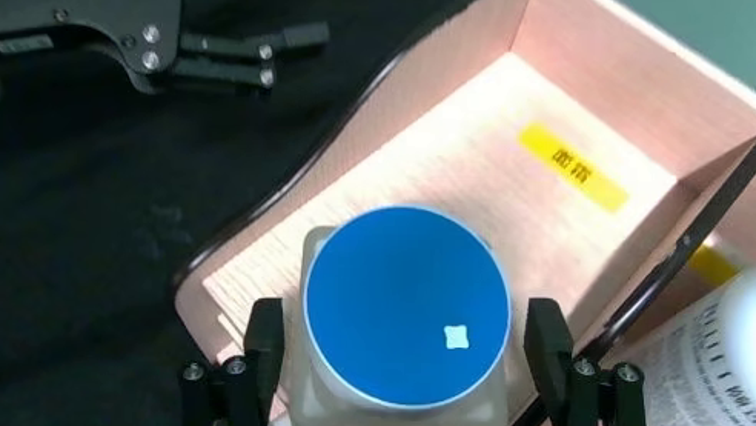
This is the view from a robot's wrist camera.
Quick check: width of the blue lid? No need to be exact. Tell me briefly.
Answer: Roughly 5 centimetres.
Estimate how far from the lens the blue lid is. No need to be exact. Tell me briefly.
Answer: Looks like 15 centimetres.
